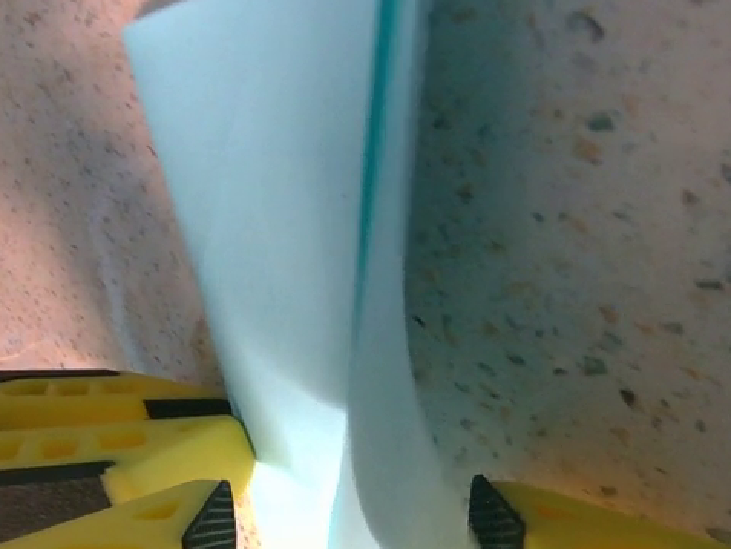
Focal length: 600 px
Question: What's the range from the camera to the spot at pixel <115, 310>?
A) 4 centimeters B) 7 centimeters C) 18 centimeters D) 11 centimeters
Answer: C)

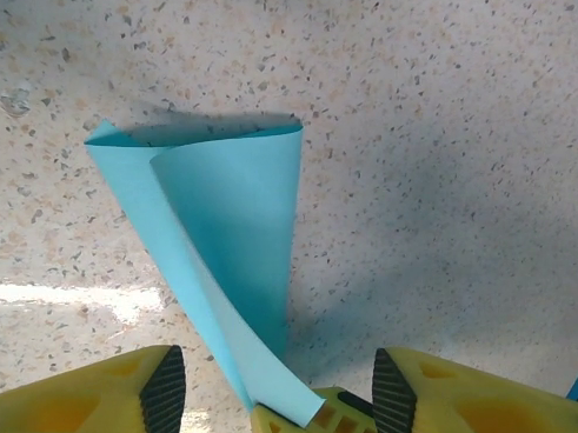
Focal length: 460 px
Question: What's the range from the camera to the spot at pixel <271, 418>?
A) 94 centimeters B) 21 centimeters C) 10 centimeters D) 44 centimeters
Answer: B)

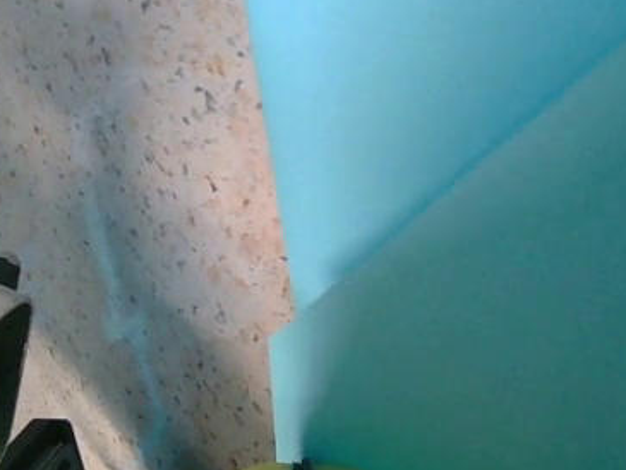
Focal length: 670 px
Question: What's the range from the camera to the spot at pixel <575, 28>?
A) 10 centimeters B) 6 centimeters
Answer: B)

